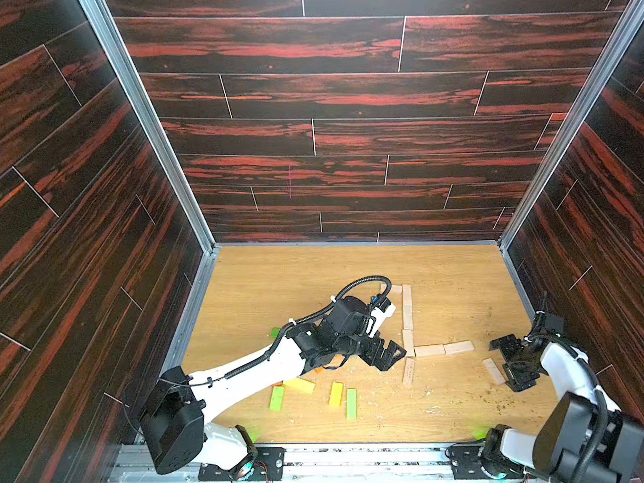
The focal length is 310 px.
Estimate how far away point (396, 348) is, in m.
0.649
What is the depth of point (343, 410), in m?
0.831
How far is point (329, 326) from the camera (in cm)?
59.4
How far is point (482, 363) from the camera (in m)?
0.901
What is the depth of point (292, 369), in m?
0.524
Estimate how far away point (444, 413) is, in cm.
82.4
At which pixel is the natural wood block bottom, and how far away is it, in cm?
(409, 372), 88.3 cm
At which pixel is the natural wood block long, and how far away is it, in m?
(406, 289), 1.066 m
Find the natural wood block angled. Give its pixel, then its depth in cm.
(459, 346), 95.7 cm
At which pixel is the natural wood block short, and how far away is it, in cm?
(422, 350), 91.0 cm
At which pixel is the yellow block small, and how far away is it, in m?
(335, 400), 0.837 m
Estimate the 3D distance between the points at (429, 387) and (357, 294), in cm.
37.7
